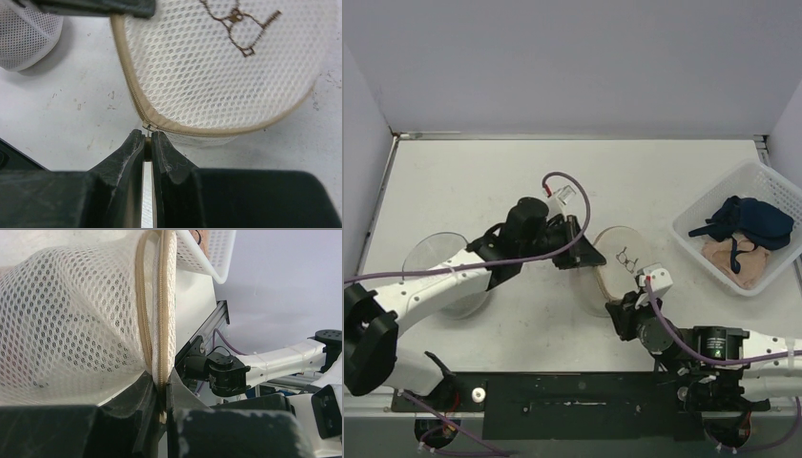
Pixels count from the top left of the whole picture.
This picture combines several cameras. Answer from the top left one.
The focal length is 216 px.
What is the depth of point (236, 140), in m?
0.270
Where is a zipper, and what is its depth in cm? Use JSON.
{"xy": [134, 96], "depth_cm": 14.4}
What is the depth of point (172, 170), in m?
0.078
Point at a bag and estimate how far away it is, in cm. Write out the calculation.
Location: (221, 64)
Edge pixels: (122, 67), (319, 67)
Size in pixels = 319 - 122 = 197 px
Real size: about 13.3 cm
Depth = focal length * real size / size in pixels = 216 * 13.3 / 197 = 14.6 cm
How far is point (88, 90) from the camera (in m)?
0.362
